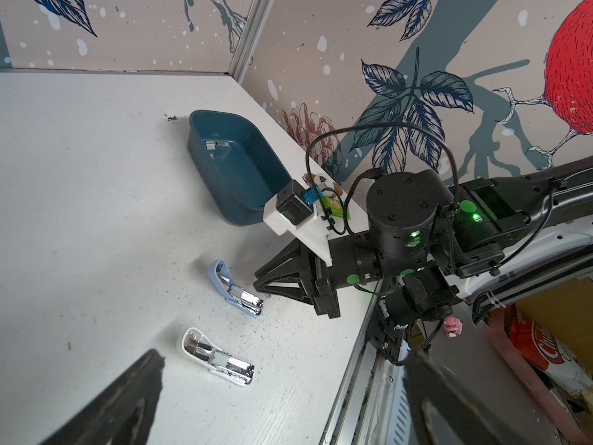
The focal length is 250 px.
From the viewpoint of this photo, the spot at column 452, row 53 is 56 centimeters away.
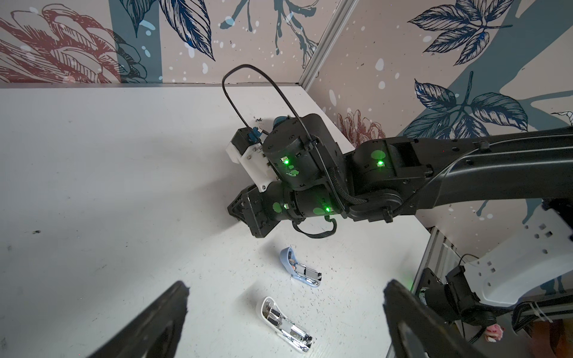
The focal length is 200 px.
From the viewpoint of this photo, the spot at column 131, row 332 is 6 centimeters away.
